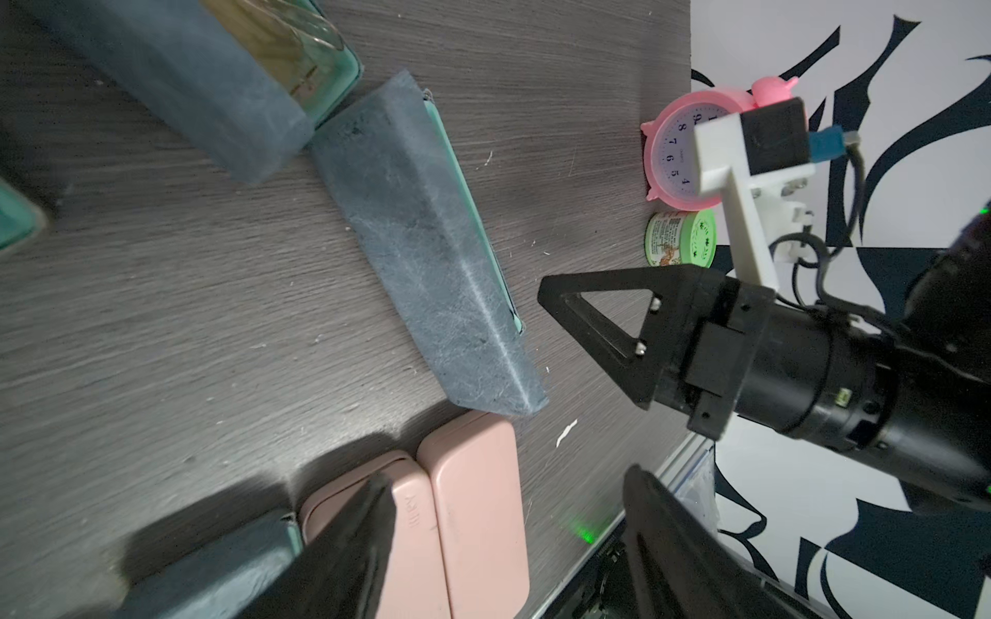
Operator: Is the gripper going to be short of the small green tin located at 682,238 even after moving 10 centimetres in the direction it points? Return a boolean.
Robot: True
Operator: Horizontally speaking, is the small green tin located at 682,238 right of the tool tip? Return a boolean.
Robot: True
